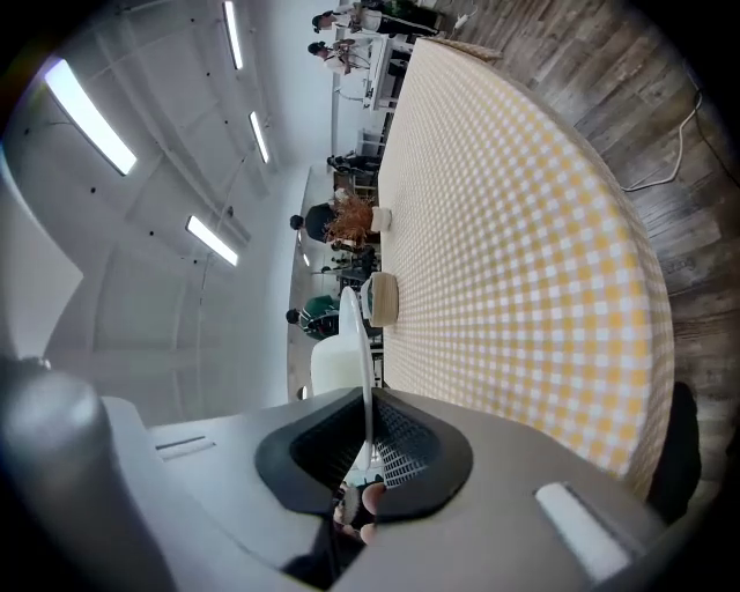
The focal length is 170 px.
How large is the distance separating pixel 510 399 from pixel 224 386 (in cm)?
459.0

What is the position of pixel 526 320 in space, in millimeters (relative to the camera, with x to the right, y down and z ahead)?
(163, 22, 147)

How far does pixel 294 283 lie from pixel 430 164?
4.068 meters

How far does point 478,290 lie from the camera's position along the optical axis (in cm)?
22.7

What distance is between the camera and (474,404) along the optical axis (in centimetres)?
21.1

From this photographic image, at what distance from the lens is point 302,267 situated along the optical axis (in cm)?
461.7

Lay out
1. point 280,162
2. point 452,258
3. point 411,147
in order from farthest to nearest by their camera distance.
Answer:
point 280,162 → point 411,147 → point 452,258

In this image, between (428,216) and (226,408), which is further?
(226,408)

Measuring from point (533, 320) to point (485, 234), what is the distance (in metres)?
0.131

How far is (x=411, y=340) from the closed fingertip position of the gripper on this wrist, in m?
0.398

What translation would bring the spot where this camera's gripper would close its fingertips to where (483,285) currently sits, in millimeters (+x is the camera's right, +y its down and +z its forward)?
(162, -74, 108)

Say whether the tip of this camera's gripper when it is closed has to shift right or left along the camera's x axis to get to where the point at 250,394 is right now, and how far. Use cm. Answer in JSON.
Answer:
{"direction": "left", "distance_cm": 253.8}

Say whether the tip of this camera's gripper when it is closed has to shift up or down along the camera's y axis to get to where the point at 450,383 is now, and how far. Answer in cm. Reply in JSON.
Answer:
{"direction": "down", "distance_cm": 9.6}

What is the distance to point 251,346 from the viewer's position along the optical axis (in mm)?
3203

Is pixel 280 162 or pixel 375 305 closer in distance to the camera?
pixel 375 305

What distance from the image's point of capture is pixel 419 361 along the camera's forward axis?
1.373ft

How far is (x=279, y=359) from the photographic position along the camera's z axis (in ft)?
10.843

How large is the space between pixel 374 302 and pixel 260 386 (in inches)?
152.09

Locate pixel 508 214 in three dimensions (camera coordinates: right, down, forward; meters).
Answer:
(0.163, -0.102, 0.164)

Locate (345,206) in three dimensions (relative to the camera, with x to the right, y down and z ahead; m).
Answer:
(-0.105, -0.383, 0.658)

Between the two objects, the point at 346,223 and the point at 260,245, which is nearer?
the point at 346,223

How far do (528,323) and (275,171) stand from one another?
233.58 inches

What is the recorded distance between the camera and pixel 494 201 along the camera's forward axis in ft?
0.598

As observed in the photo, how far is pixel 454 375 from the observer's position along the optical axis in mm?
269

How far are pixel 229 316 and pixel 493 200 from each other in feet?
14.433

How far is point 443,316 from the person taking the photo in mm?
319

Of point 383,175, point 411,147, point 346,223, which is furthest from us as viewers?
point 383,175
